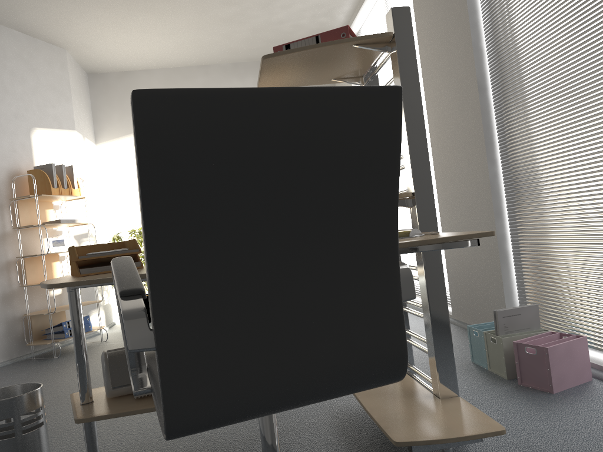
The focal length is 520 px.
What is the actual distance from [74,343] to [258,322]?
47.1 inches

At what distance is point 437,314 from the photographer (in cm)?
188

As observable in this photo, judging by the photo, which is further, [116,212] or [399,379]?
[116,212]

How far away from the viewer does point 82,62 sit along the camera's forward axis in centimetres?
586

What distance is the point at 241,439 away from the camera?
6.86ft

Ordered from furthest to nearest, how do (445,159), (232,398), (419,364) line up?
(445,159), (419,364), (232,398)

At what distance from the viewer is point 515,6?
2728mm

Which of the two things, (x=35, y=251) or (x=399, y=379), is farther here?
(x=35, y=251)

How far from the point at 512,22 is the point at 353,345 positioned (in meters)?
2.41

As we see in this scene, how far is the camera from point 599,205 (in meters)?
2.28

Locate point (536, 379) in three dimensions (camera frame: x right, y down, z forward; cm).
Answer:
(101, 66, 224)

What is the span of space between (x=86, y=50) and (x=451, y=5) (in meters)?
3.98

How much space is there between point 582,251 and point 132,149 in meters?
5.22

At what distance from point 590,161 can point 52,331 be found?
430 cm

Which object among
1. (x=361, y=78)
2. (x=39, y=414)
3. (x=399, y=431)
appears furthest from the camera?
(x=361, y=78)

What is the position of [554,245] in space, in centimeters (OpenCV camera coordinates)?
(127, 10, 263)

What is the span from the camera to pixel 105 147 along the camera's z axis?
6256mm

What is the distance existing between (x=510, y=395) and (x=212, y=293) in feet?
5.79

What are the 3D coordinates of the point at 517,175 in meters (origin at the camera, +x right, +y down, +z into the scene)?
(1.20, -0.28, 2.88)

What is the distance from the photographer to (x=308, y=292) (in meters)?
0.98

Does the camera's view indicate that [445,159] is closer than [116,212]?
Yes

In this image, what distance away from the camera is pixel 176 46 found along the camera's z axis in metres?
5.73

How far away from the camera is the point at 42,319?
4.68 m
